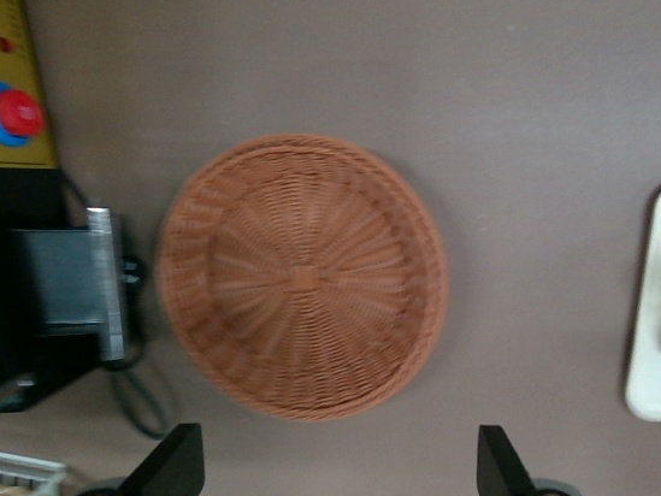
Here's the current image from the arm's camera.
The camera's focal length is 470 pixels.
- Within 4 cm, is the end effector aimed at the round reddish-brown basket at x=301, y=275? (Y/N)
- N
